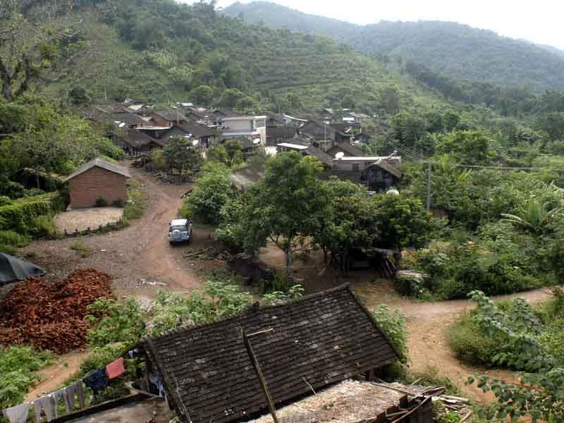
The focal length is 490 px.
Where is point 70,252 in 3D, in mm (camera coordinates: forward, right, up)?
(21375, -9256, -1808)

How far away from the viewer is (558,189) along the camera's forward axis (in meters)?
26.7

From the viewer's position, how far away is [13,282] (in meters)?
18.0

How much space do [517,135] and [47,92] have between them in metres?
46.2

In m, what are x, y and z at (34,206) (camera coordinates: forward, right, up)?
(23.30, -11.84, 0.22)

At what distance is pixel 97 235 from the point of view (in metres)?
23.9

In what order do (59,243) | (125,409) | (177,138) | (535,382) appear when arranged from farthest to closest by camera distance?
(177,138)
(59,243)
(125,409)
(535,382)

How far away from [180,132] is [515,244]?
107 feet

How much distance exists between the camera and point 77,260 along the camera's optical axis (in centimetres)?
2058

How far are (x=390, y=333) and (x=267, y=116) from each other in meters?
54.9

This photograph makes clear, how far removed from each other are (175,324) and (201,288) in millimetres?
7110

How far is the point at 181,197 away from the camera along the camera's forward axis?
101 ft

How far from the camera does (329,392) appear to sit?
8820 mm

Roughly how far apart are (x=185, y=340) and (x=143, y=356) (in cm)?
148

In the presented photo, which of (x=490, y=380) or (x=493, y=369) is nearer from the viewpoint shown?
(x=490, y=380)

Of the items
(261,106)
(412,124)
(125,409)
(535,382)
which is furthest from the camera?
(261,106)

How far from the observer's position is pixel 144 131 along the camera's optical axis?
45.7m

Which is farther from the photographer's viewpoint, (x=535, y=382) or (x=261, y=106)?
(x=261, y=106)

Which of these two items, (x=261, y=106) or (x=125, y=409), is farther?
(x=261, y=106)

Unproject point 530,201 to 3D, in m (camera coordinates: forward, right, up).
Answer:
(22.25, 11.34, 0.43)

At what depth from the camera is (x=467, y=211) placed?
26812 mm

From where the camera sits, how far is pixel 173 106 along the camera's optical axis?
6769 cm

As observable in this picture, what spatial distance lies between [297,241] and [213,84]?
63625 millimetres
